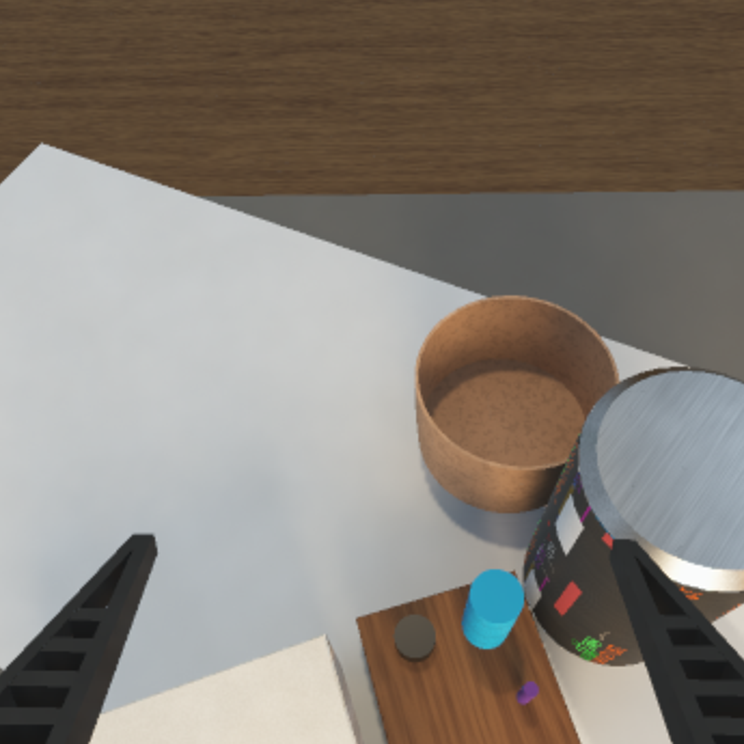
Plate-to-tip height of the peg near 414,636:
9 mm
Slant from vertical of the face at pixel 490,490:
2°
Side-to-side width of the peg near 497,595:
17 mm
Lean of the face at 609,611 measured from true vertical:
0°
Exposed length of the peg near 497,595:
42 mm
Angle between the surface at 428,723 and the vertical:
90°
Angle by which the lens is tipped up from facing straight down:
32°
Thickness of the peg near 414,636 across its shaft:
15 mm
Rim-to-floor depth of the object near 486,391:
46 mm
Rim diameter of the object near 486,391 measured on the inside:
79 mm
